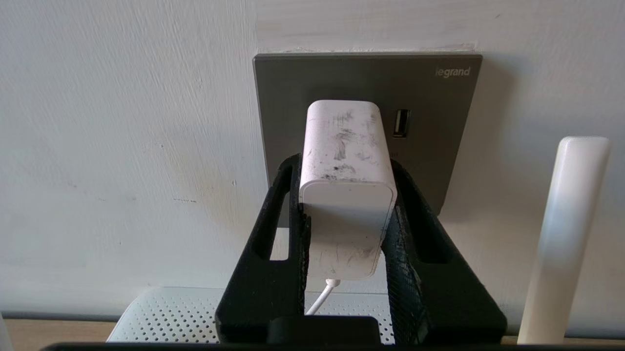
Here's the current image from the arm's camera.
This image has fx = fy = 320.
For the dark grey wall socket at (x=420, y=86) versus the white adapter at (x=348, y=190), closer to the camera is the white adapter.
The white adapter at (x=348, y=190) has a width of 3 centimeters.
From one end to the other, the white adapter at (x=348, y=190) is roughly 7 centimeters.
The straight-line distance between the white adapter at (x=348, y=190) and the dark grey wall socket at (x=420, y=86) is 6 centimeters.
